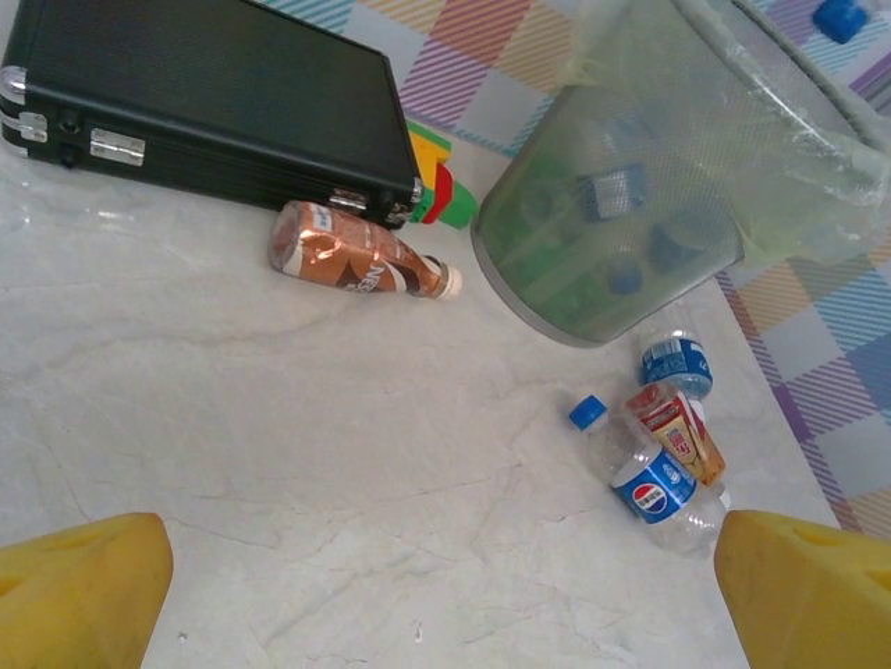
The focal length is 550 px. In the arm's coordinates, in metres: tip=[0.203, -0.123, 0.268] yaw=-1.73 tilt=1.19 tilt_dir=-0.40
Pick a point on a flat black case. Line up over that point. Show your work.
Flat black case: pixel (209, 103)
Going straight down, the gripper lands: below the picture
Offset right in the picture ≈ -0.087 m
Offset up in the picture ≈ 0.348 m
Picture right, in the arm's axes = (cos(yaw), sin(yaw)) = (cos(-1.73), sin(-1.73)) = (-0.159, -0.987)
Picture up, in the arm's axes = (-sin(yaw), cos(yaw)) = (0.987, -0.159)
Move = offset right * picture right + offset up * picture up = -0.087 * (-0.159, -0.987) + 0.348 * (0.987, -0.159) = (0.357, 0.031) m
Target = tip + move = (0.203, -0.123) + (0.357, 0.031) = (0.560, -0.092) m
Distance to move = sqrt(0.357^2 + 0.031^2) = 0.358 m
Lined up before moving (within 0.02 m)? 0.358 >= 0.02, so no
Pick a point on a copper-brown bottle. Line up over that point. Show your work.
Copper-brown bottle: pixel (357, 254)
Going straight down, the gripper lands: below the picture
Offset right in the picture ≈ 0.044 m
Offset up in the picture ≈ 0.270 m
Picture right, in the arm's axes = (cos(yaw), sin(yaw)) = (cos(-1.73), sin(-1.73)) = (-0.159, -0.987)
Picture up, in the arm's axes = (-sin(yaw), cos(yaw)) = (0.987, -0.159)
Move = offset right * picture right + offset up * picture up = 0.044 * (-0.159, -0.987) + 0.270 * (0.987, -0.159) = (0.259, -0.086) m
Target = tip + move = (0.203, -0.123) + (0.259, -0.086) = (0.462, -0.209) m
Distance to move = sqrt(0.259^2 + (-0.086)^2) = 0.273 m
Lined up before moving (within 0.02 m)? 0.273 >= 0.02, so no
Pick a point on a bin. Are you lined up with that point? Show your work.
Bin: pixel (611, 209)
Going straight down, the gripper lands: below the picture
Offset right in the picture ≈ 0.217 m
Offset up in the picture ≈ 0.324 m
Picture right, in the arm's axes = (cos(yaw), sin(yaw)) = (cos(-1.73), sin(-1.73)) = (-0.159, -0.987)
Picture up, in the arm's axes = (-sin(yaw), cos(yaw)) = (0.987, -0.159)
Move = offset right * picture right + offset up * picture up = 0.217 * (-0.159, -0.987) + 0.324 * (0.987, -0.159) = (0.285, -0.266) m
Target = tip + move = (0.203, -0.123) + (0.285, -0.266) = (0.488, -0.389) m
Distance to move = sqrt(0.285^2 + (-0.266)^2) = 0.390 m
Lined up (within 0.02 m)? 0.390 >= 0.02, so no
